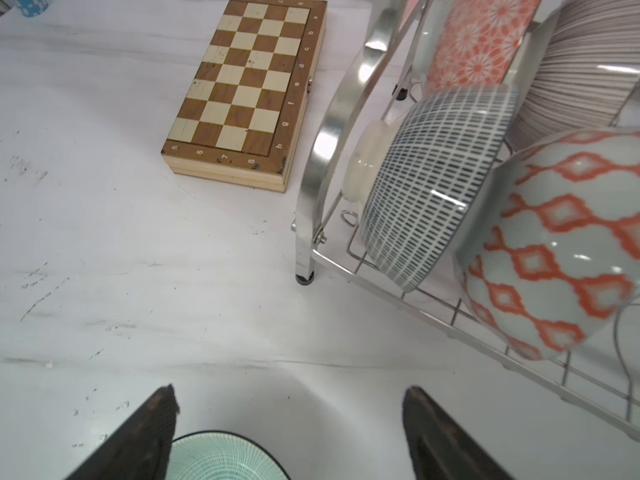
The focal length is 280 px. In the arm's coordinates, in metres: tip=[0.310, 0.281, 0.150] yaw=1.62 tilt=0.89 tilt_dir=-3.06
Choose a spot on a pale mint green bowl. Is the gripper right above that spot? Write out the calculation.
Pale mint green bowl: at (224, 473)
Going straight down, the gripper lands at: (290, 389)
Offset right in the image ≈ -0.048 m
Offset up in the image ≈ -0.051 m
Image right, in the arm's axes = (cos(yaw), sin(yaw)) = (cos(1.62), sin(1.62)) = (-0.049, 0.999)
Image up, in the arm's axes = (-sin(yaw), cos(yaw)) = (-0.999, -0.049)
Move = offset right × image right + offset up × image up = -0.048 × (-0.049, 0.999) + (-0.051) × (-0.999, -0.049) = (0.053, -0.045) m
Goal = tip + move = (0.310, 0.281) + (0.053, -0.045) = (0.363, 0.236) m
Distance to move = √(0.053² + (-0.045)²) = 0.070 m
Lined up (within 0.02 m)? 0.070 ≥ 0.02, so no
